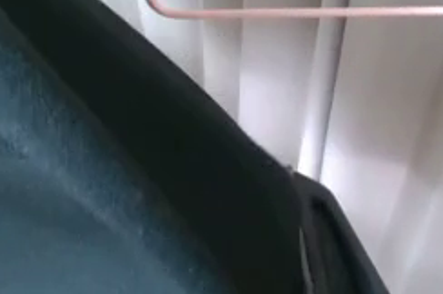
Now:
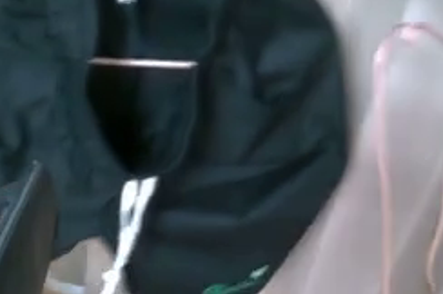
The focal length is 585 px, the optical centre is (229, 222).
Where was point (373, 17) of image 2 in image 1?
out of view
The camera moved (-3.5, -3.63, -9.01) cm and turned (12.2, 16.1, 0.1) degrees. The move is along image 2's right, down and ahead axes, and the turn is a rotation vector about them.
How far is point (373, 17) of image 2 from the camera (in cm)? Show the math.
Same point in image 1: out of view, so can't triangulate
Depth by eye ~ 66.4 cm
